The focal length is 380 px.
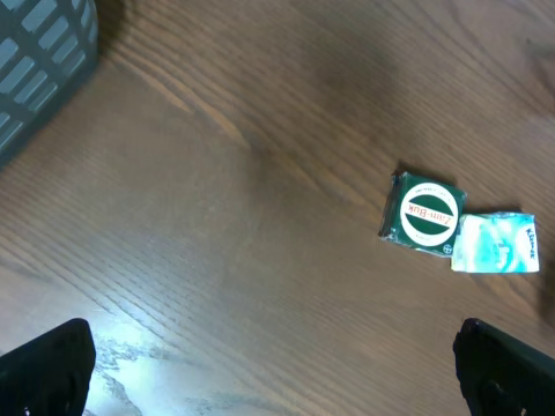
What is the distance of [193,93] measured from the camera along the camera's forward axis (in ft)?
1.106

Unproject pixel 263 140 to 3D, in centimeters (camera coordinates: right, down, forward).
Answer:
(-1.3, -6.2, 34.4)

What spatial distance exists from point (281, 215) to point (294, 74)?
0.134 metres

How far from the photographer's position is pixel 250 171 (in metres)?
0.339

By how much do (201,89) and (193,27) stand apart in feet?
0.196

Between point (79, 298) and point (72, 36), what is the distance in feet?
0.660

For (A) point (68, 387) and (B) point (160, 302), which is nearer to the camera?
(A) point (68, 387)

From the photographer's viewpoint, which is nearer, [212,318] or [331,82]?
[212,318]

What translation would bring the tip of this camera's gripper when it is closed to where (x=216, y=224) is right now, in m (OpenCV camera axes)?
(-0.051, -0.019, 0.235)

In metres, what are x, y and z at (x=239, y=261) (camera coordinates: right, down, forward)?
(-0.033, 0.047, 0.331)

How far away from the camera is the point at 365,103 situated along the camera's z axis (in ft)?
1.191

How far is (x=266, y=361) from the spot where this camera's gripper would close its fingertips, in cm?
25.2

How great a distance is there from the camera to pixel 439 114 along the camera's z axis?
0.375 m

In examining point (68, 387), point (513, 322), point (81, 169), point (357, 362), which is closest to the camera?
point (68, 387)

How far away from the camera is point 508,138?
0.385 metres

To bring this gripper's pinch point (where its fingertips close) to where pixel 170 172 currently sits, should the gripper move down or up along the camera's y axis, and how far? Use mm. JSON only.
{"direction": "up", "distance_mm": 65}

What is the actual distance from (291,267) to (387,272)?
91 mm

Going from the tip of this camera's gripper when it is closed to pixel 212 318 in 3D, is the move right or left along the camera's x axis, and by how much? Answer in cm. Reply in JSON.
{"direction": "left", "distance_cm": 5.4}

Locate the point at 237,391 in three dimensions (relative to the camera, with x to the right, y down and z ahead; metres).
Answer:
(-0.035, 0.158, 0.321)

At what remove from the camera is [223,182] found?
33.5cm

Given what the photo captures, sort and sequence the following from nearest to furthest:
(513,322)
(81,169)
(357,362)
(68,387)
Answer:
(68,387)
(81,169)
(357,362)
(513,322)

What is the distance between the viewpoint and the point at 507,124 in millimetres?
386

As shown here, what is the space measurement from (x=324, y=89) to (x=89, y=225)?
244mm

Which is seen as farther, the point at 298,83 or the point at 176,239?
the point at 298,83

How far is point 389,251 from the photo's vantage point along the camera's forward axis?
354 millimetres

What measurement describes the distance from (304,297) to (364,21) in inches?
10.78

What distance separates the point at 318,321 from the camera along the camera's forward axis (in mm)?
337
